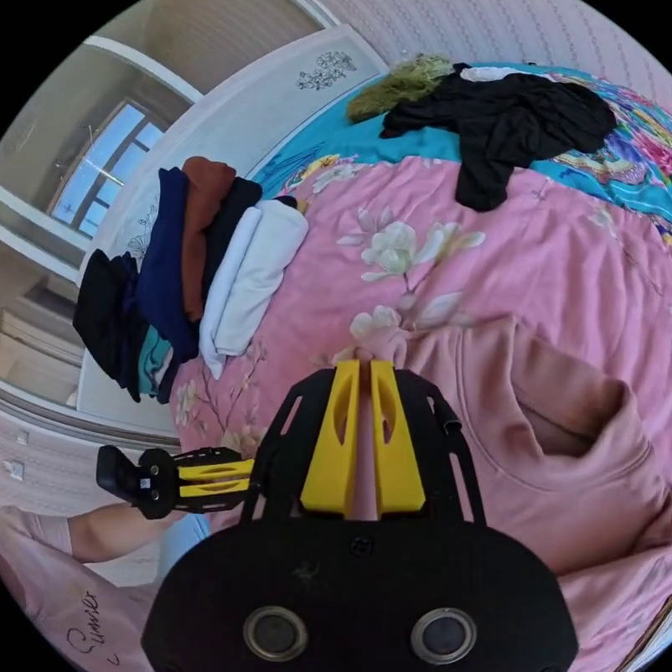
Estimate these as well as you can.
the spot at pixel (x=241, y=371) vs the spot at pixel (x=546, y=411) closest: the spot at pixel (x=546, y=411)
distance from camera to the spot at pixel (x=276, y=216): 14 in
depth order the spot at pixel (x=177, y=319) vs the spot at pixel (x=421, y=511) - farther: the spot at pixel (x=177, y=319)
